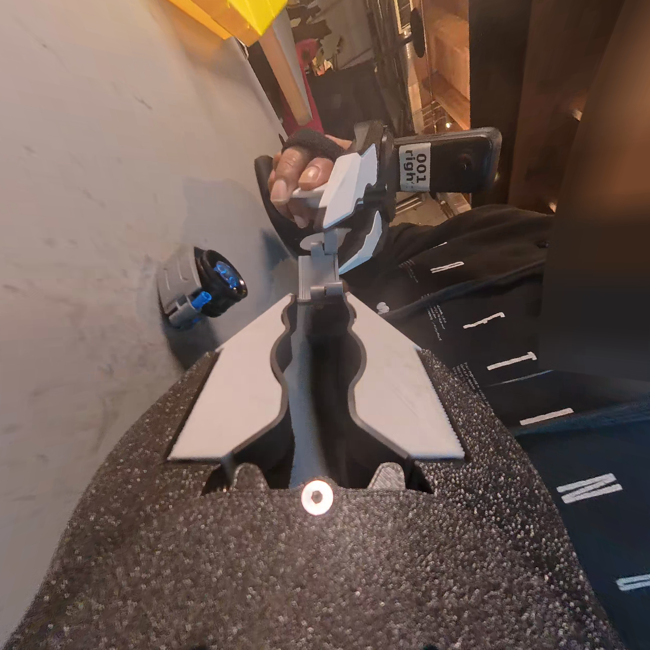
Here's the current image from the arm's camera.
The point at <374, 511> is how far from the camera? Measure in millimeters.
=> 50mm
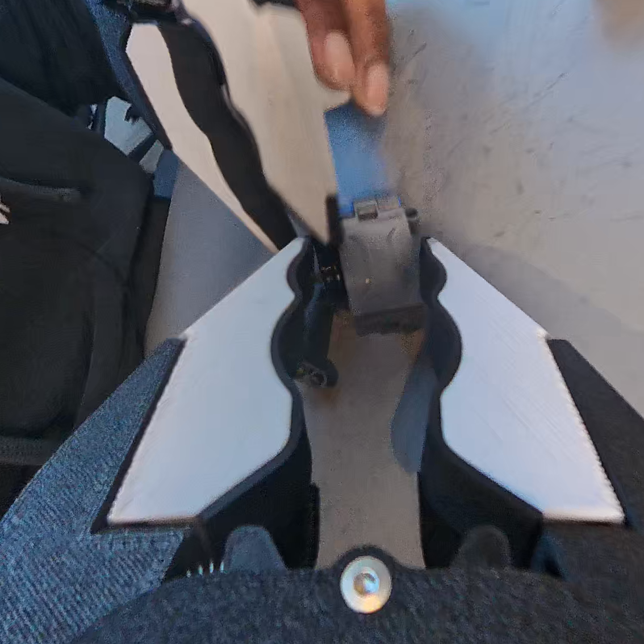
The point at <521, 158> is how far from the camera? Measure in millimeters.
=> 150mm
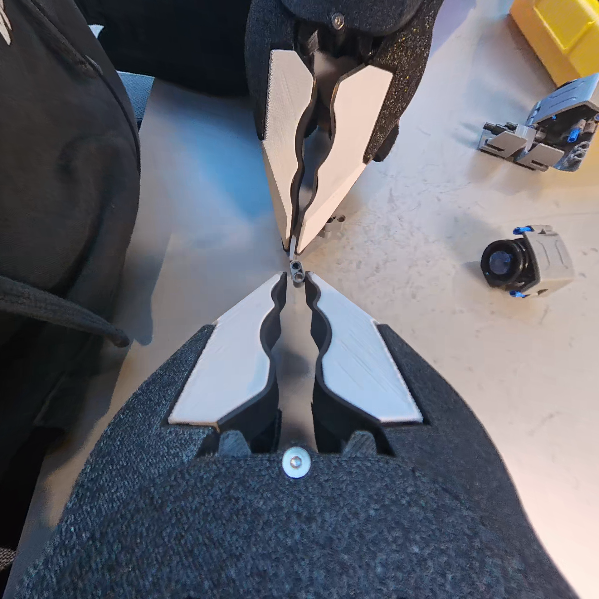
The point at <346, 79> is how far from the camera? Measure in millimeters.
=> 127mm
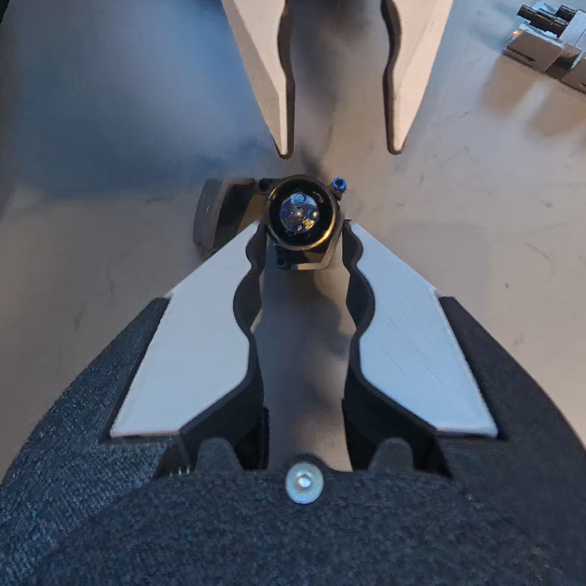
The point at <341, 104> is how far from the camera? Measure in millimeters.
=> 173mm
